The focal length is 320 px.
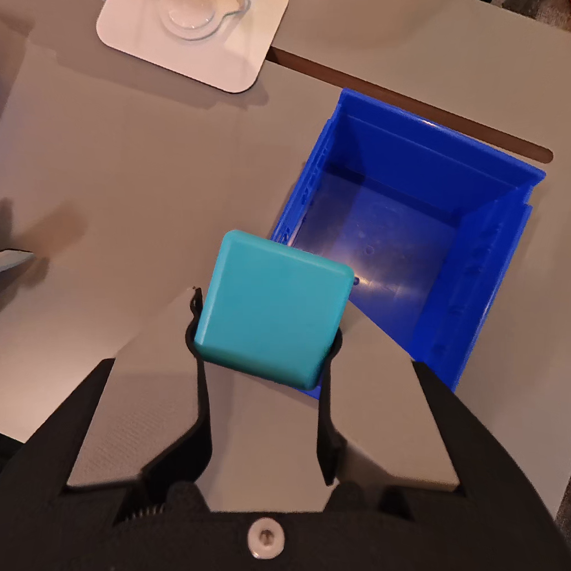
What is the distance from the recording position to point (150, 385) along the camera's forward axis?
0.078 meters

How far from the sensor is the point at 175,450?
62mm

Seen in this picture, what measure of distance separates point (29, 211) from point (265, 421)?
1.344 feet

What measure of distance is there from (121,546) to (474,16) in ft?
2.099

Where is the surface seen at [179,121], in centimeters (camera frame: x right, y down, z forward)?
(-14.3, -21.1, 43.5)

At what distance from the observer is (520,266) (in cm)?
42.5

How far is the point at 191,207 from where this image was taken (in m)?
0.417

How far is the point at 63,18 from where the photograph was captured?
45.0 cm

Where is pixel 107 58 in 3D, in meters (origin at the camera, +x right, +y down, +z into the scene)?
(-0.241, -0.297, 0.444)

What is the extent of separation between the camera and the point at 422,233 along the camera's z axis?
1.394ft

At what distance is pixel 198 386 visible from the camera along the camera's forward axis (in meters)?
0.079

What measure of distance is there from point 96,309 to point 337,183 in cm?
34.9

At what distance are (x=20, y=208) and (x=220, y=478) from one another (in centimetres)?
43.3

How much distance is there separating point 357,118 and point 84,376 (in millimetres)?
437

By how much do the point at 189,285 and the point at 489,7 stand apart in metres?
0.535

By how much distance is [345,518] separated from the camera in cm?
4.9

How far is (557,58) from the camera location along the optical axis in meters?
0.473

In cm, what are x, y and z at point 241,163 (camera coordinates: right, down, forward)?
(-6.1, -15.5, 43.0)
